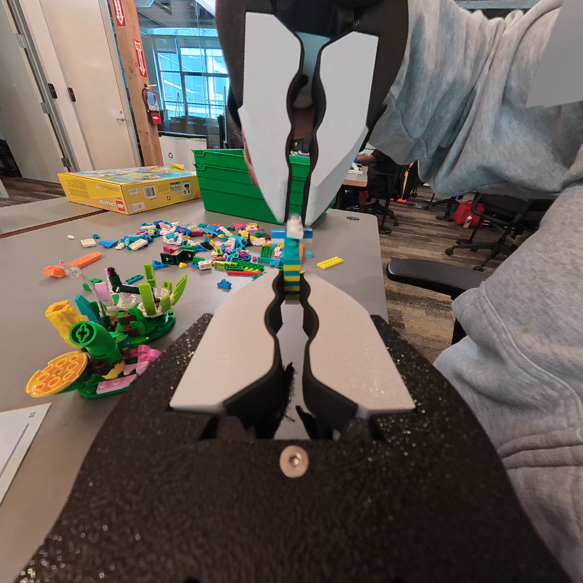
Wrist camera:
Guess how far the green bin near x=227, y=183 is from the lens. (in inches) 21.4
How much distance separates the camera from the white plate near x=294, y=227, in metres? 0.126
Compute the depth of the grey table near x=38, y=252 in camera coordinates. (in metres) 0.350
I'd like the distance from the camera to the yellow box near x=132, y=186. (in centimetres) 51.2
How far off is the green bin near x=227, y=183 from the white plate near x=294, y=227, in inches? 19.2
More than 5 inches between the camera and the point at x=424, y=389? no
